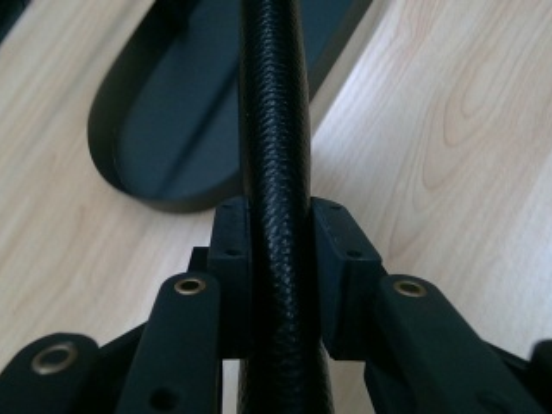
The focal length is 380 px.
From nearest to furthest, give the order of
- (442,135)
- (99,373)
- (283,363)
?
(99,373) → (283,363) → (442,135)

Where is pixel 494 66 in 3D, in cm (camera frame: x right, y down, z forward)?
(13.3, -8.6, 24.2)

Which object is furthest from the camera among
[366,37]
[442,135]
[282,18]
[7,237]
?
[7,237]

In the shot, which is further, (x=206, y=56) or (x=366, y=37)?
(x=206, y=56)

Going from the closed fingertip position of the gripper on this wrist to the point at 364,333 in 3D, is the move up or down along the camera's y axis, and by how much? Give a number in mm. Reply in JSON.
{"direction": "down", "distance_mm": 19}

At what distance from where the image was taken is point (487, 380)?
0.05m

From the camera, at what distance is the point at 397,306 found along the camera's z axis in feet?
0.23

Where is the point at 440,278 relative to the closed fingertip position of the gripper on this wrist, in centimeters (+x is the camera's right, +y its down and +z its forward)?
(9.0, 3.1, 9.8)

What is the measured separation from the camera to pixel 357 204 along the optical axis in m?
0.24

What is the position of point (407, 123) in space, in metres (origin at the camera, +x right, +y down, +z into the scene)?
(0.082, -0.053, 0.244)

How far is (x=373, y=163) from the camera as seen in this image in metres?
0.24

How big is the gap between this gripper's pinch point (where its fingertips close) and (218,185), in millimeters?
125

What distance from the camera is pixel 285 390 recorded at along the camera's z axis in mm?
81

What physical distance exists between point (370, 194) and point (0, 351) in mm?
292

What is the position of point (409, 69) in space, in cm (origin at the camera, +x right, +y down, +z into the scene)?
(8.8, -9.1, 25.5)

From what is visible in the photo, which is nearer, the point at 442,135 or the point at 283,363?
the point at 283,363

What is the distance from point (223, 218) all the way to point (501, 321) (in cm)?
17.3

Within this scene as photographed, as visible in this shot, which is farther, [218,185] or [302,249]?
[218,185]

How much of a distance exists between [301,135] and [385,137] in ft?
0.50

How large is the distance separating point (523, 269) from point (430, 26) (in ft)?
0.55

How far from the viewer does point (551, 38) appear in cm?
23.8

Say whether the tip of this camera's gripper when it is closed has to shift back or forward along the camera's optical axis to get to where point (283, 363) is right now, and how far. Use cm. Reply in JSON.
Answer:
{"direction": "back", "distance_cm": 3.0}

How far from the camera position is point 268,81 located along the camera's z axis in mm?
115

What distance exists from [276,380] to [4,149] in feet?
1.22

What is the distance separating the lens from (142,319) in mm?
245

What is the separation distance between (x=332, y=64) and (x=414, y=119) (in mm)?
69

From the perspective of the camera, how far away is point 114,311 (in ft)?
0.83
